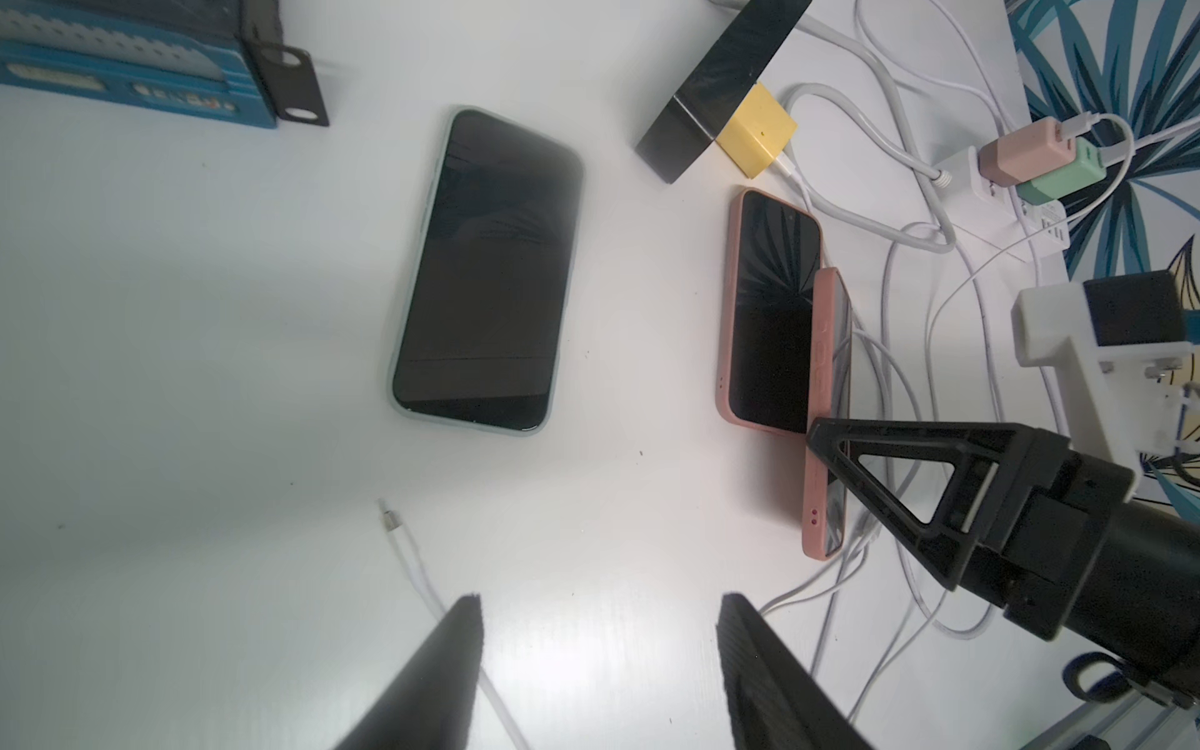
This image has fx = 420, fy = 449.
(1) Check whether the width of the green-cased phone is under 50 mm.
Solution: no
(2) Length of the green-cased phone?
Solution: 146 mm
